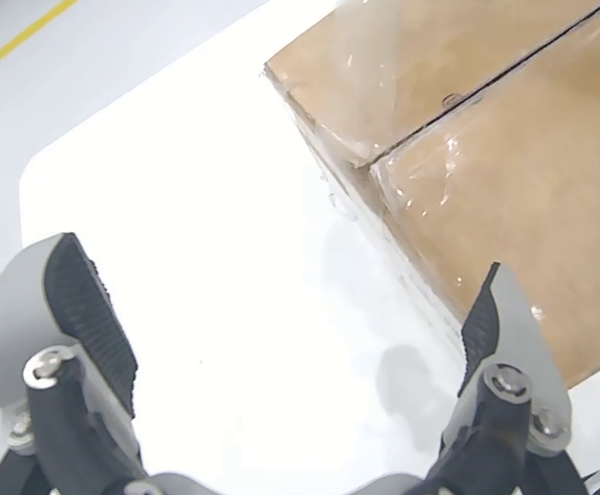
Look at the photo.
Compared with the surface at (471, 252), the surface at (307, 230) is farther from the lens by 0.219 m.
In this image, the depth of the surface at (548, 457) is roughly 0.078 m.
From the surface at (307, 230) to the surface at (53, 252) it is 0.306 m.
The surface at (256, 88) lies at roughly 0.467 m from the camera.
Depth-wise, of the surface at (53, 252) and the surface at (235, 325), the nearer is the surface at (53, 252).
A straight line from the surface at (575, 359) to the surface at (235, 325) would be 0.285 m long.
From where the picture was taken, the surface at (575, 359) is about 0.153 m away.
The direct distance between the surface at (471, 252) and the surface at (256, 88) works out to 0.375 m.
